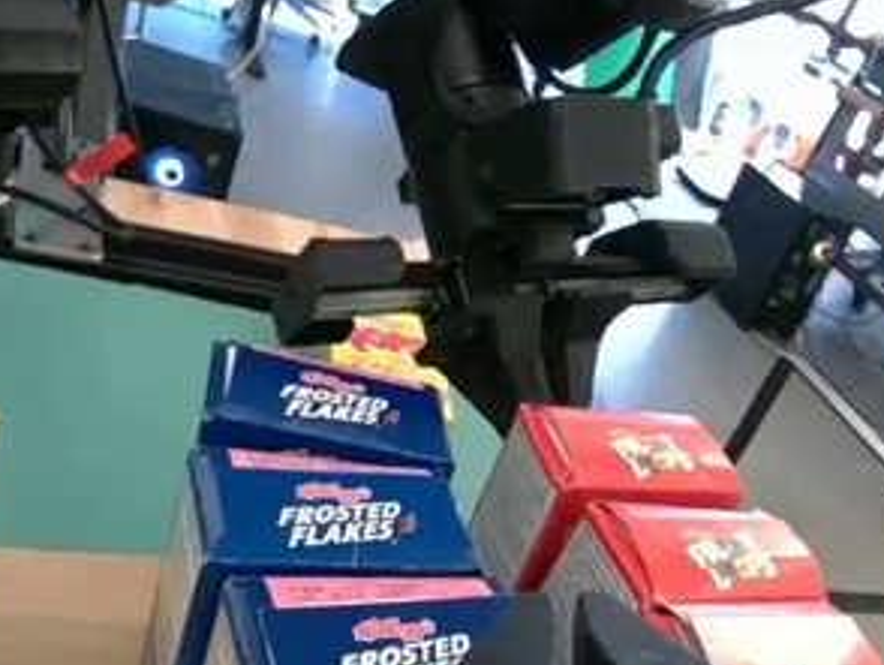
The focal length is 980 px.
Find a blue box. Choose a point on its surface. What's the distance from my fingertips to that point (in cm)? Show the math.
Where the fingertips would meet: at (582, 644), depth ≈ 10.9 cm
Blue box: at (287, 404), depth ≈ 27.3 cm
Forward = object depth - fingertip depth = 27.3 - 10.9 = 16.4 cm
Right of the fingertips ≈ -6.6 cm
Down from the fingertips ≈ -3.9 cm
Total distance = sqrt(forward^2 + right^2 + down^2) = sqrt(16.4^2 + (-6.6)^2 + (-3.9)^2) = 18.1 cm
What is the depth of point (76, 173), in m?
0.623
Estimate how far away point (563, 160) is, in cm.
32.0
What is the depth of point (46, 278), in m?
0.566
